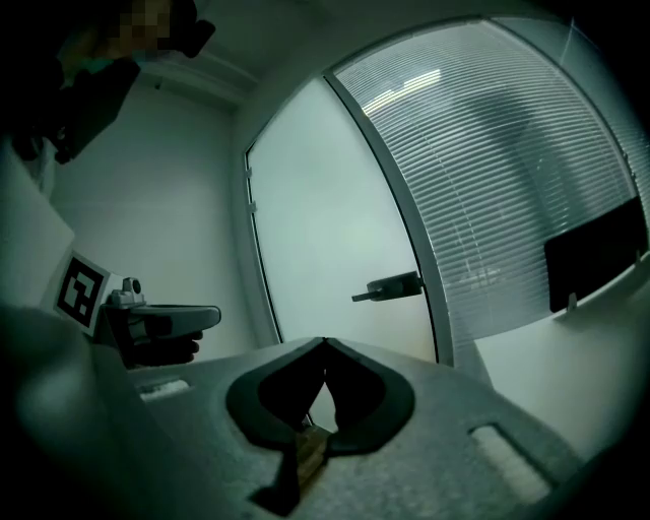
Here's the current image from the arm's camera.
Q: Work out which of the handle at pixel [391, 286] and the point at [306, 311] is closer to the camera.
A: That's the handle at pixel [391, 286].
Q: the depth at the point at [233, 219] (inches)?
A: About 46.3 in.
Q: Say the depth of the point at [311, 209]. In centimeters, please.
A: 72.7 cm or so.
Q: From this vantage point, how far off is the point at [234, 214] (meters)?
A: The point at [234, 214] sits about 1.164 m away.
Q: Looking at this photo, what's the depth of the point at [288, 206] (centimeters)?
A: Estimated at 81.5 cm.
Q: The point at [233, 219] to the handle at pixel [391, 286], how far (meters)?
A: About 1.308 m.
